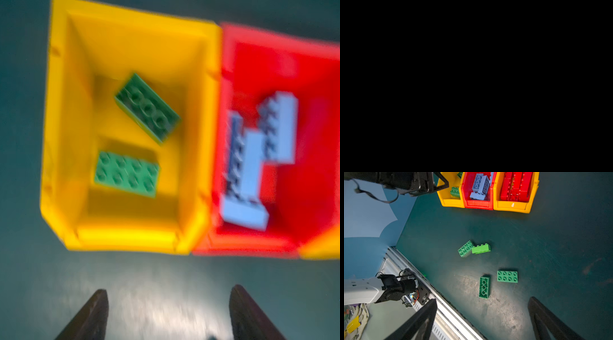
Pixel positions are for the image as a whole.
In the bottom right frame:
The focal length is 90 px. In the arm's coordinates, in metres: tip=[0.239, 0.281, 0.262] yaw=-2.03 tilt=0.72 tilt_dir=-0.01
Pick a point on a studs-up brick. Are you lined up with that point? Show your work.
Studs-up brick: pixel (507, 276)
Where the gripper would land if lowered straight down: (502, 279)
Offset right in the picture ≈ 0.015 m
Offset up in the picture ≈ 0.006 m
Picture right, in the arm's axes = (cos(yaw), sin(yaw)) = (cos(-2.03), sin(-2.03)) = (-0.443, -0.896)
Picture up, in the arm's axes = (-sin(yaw), cos(yaw)) = (0.896, -0.443)
Move = offset right × picture right + offset up × picture up = 0.015 × (-0.443, -0.896) + 0.006 × (0.896, -0.443) = (-0.001, -0.016) m
Goal = tip + move = (0.239, 0.281) + (-0.001, -0.016) = (0.238, 0.265) m
Length of the move = √((-0.001)² + (-0.016)²) = 0.016 m
Lined up (within 0.02 m)? 0.016 < 0.02, so yes
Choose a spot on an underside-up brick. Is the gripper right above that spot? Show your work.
Underside-up brick: pixel (484, 287)
Where the gripper would land if lowered straight down: (502, 279)
Offset right in the picture ≈ -0.065 m
Offset up in the picture ≈ -0.030 m
Picture right, in the arm's axes = (cos(yaw), sin(yaw)) = (cos(-2.03), sin(-2.03)) = (-0.443, -0.896)
Picture up, in the arm's axes = (-sin(yaw), cos(yaw)) = (0.896, -0.443)
Move = offset right × picture right + offset up × picture up = -0.065 × (-0.443, -0.896) + (-0.030) × (0.896, -0.443) = (0.002, 0.072) m
Goal = tip + move = (0.239, 0.281) + (0.002, 0.072) = (0.241, 0.353) m
Length of the move = √(0.002² + 0.072²) = 0.072 m
Lined up (within 0.02 m)? 0.072 ≥ 0.02, so no
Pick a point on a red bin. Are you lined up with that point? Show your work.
Red bin: pixel (477, 203)
Where the gripper would land if lowered straight down: (502, 279)
Offset right in the picture ≈ -0.074 m
Offset up in the picture ≈ 0.253 m
Picture right, in the arm's axes = (cos(yaw), sin(yaw)) = (cos(-2.03), sin(-2.03)) = (-0.443, -0.896)
Picture up, in the arm's axes = (-sin(yaw), cos(yaw)) = (0.896, -0.443)
Move = offset right × picture right + offset up × picture up = -0.074 × (-0.443, -0.896) + 0.253 × (0.896, -0.443) = (0.259, -0.046) m
Goal = tip + move = (0.239, 0.281) + (0.259, -0.046) = (0.498, 0.235) m
Length of the move = √(0.259² + (-0.046)²) = 0.263 m
Lined up (within 0.02 m)? 0.263 ≥ 0.02, so no
